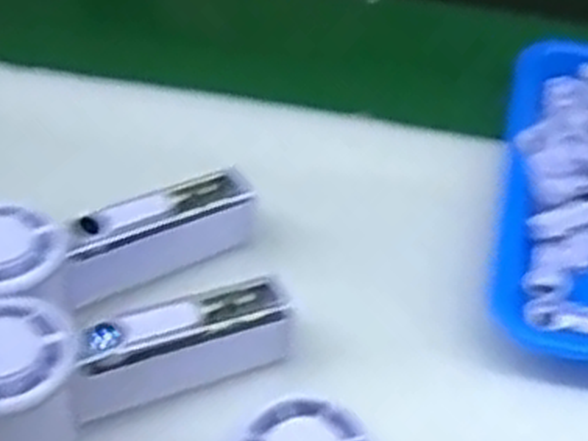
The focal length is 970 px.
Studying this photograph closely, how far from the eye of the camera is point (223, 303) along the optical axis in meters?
0.464

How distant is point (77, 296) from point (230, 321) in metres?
0.084

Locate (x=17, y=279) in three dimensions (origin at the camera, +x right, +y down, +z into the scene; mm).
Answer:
(-117, 24, 447)

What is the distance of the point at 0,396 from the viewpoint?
0.405 meters

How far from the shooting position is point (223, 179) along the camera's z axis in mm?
522

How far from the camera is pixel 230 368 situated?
1.542 ft

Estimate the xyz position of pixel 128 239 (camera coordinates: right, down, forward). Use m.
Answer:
(-0.078, 0.008, 0.490)

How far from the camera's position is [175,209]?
50.0cm

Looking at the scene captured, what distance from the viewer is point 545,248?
1.690ft

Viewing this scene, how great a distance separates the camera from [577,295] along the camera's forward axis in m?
0.497

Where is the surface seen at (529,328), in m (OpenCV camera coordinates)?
(0.120, 0.055, 0.488)

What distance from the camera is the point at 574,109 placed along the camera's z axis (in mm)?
581

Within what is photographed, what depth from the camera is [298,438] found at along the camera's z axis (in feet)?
1.275
